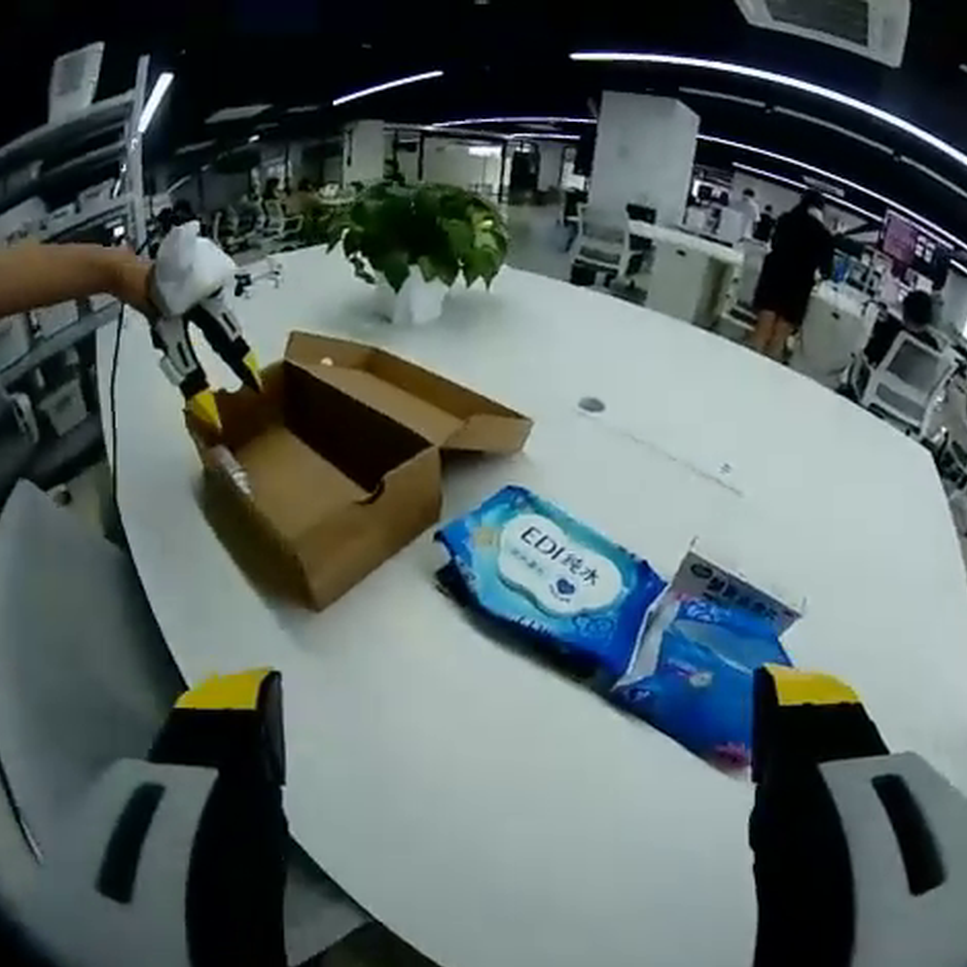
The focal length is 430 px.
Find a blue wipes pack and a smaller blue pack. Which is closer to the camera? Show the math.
Blue wipes pack: pixel (577, 595), depth ≈ 32.9 cm
Smaller blue pack: pixel (686, 684), depth ≈ 26.2 cm
Comparison: 26.2 < 32.9
Closer to the camera: smaller blue pack
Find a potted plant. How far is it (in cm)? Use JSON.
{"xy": [412, 237], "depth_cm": 67.0}
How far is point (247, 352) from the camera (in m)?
0.39
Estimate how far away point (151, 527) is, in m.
0.37
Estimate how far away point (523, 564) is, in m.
0.35
